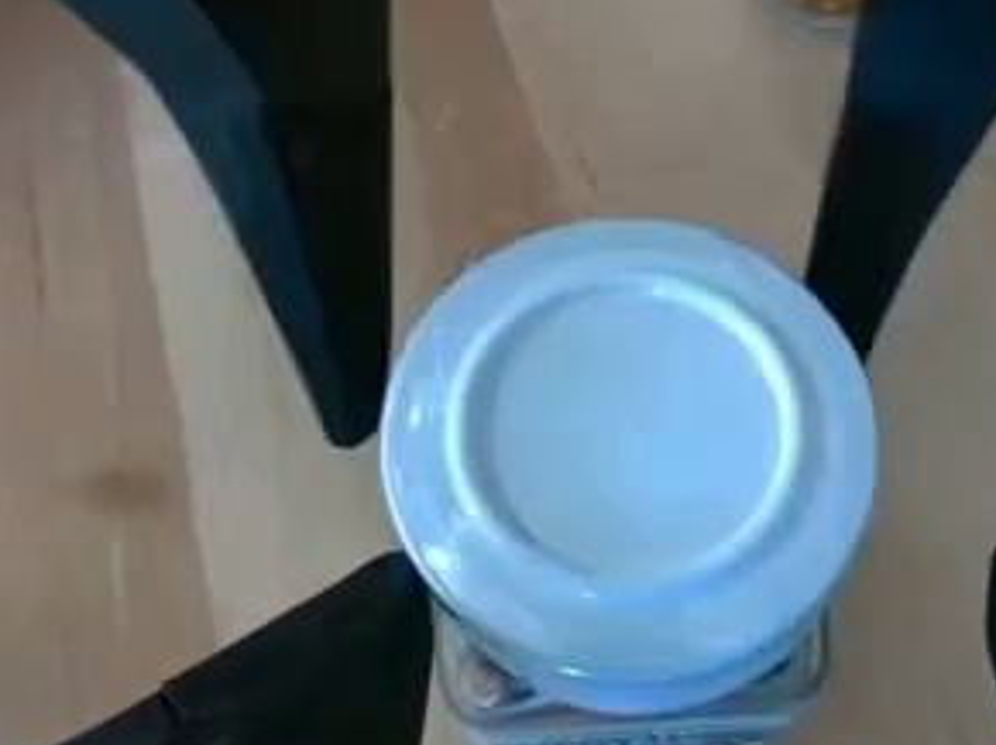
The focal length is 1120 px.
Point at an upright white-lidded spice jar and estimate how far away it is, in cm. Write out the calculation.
Location: (633, 475)
Endpoints: (386, 499), (870, 499)
Span in the image = 870 - 386 = 484 px
True span ~ 4.2 cm
Depth = focal length * true span / span in the image = 1120 * 4.2 / 484 = 9.7 cm
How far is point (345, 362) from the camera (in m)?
0.159
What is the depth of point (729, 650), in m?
0.092
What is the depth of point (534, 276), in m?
0.106
